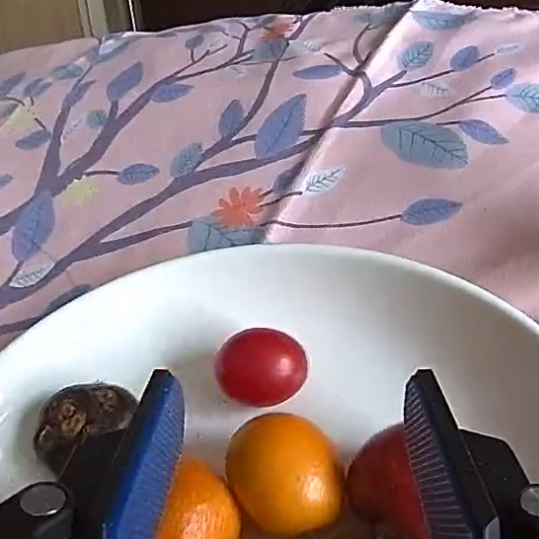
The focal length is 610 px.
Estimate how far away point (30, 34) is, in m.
1.066
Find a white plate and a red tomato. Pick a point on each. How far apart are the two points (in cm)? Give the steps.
White plate: at (371, 319), depth ≈ 21.5 cm
Red tomato: at (262, 363), depth ≈ 20.3 cm
Offset in the image plane ≈ 4.1 cm
Depth offset = 21.5 - 20.3 = 1.2 cm
Distance = √(offset in the image plane² + depth offset²) = √(4.1² + 1.2²) = 4.3 cm
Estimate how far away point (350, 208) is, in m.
0.286
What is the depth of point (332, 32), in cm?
40.6
